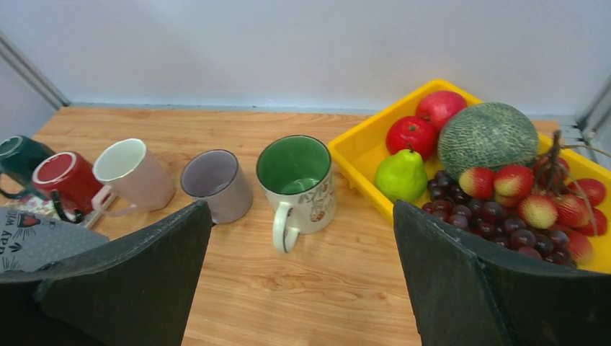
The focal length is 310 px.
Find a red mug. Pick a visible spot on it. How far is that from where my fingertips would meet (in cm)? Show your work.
Where the fingertips would meet: at (289, 208), depth ≈ 14.9 cm
Red mug: at (64, 180), depth ≈ 50.3 cm
Forward = object depth - fingertip depth = 50.3 - 14.9 = 35.4 cm
Right of the fingertips ≈ -38.5 cm
Down from the fingertips ≈ -0.3 cm
Straight-line distance = √(forward² + right² + down²) = √(35.4² + (-38.5)² + (-0.3)²) = 52.3 cm
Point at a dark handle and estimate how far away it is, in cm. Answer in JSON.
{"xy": [79, 216], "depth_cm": 53.7}
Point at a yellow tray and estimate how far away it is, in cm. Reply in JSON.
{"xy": [357, 148], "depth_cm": 51.3}
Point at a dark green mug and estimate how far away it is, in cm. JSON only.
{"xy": [24, 151], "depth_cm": 53.2}
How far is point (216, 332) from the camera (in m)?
0.400
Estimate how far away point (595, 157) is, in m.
0.485
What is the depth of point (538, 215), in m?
0.332
